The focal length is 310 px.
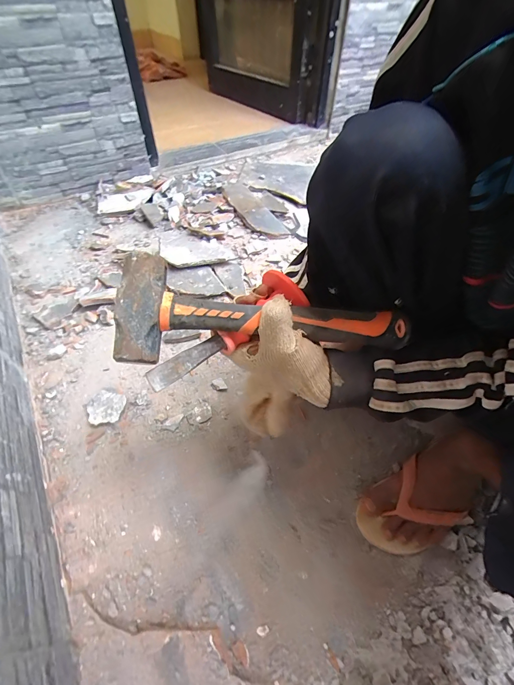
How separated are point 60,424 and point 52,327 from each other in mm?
223

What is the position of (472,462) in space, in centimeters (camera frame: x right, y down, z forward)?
(26.1, 14.5, 37.6)

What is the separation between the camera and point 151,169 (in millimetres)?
1018

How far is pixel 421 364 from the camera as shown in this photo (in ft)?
1.025

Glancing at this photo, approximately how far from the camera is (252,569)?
0.405 metres

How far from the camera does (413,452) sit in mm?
497

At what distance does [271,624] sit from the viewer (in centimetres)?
37.2

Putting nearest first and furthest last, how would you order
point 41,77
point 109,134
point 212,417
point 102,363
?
point 212,417, point 102,363, point 41,77, point 109,134

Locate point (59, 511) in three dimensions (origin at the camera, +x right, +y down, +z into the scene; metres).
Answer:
(-0.275, 0.235, 0.433)

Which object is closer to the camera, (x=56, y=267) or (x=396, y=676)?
(x=396, y=676)

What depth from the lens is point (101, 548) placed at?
0.412m

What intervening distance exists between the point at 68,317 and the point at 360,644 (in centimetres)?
70.9

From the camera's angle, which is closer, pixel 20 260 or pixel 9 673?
pixel 9 673

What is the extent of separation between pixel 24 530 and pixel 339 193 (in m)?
0.468

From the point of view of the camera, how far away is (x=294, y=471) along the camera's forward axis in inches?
19.06

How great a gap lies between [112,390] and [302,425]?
1.098ft

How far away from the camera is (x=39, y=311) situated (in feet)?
2.141

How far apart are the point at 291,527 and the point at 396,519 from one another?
0.142 metres

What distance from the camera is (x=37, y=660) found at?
276 mm

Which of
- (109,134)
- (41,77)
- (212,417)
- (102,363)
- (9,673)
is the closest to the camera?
(9,673)

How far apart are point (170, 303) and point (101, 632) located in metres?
0.380

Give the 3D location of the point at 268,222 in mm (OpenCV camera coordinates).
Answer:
(34, -346, 895)

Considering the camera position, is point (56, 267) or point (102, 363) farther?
point (56, 267)
